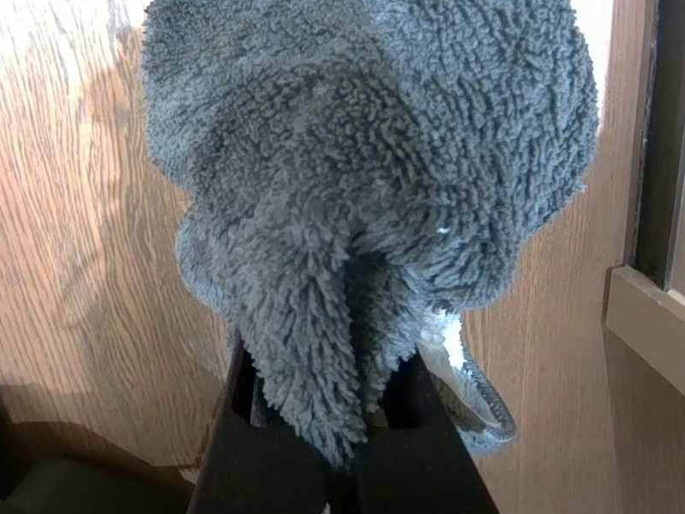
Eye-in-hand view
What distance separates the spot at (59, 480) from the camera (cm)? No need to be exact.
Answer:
Depth: 45 centimeters.
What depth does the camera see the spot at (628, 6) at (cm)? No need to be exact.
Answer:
Its depth is about 46 centimeters.
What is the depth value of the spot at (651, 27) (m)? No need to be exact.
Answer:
0.47 meters from the camera.
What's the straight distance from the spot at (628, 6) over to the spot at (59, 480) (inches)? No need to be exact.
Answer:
I get 24 inches.
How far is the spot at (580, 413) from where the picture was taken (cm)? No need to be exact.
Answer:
About 60 centimeters from the camera.
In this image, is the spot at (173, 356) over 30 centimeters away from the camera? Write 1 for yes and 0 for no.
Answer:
1
